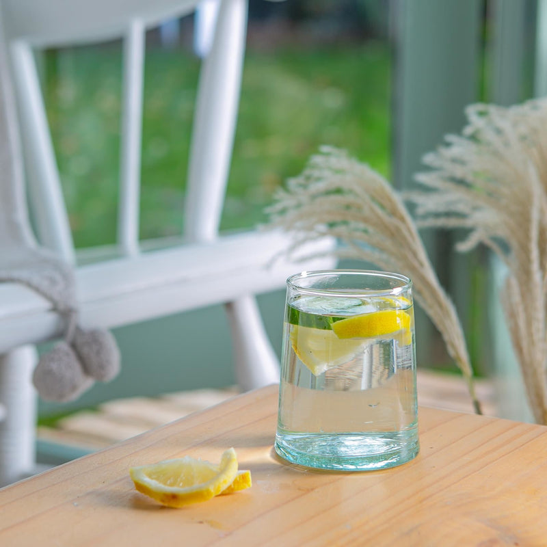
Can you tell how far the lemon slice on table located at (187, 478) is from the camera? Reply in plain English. I'd estimate 61.1cm.
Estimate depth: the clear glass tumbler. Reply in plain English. It's roughly 63.9cm from the lens.
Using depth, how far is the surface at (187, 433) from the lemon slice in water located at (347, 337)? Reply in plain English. Approximately 11.8cm.
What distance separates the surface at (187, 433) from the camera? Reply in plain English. 69.9cm.
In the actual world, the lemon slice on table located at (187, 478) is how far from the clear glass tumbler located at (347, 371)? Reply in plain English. roughly 9.5cm
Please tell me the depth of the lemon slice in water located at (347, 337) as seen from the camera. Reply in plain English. About 63.5cm from the camera.
